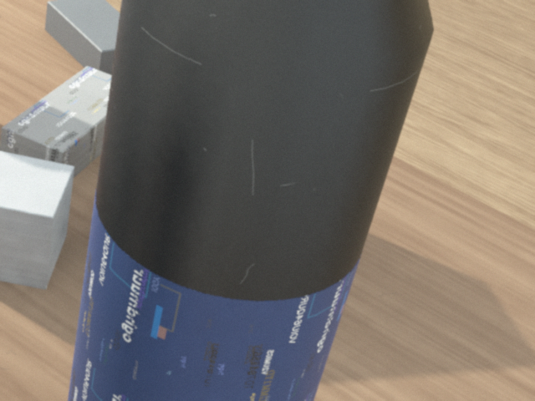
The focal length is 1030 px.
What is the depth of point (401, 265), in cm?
59.3
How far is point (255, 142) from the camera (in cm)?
26.7
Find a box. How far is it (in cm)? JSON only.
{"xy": [63, 123], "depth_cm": 59.1}
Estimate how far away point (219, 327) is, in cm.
30.4
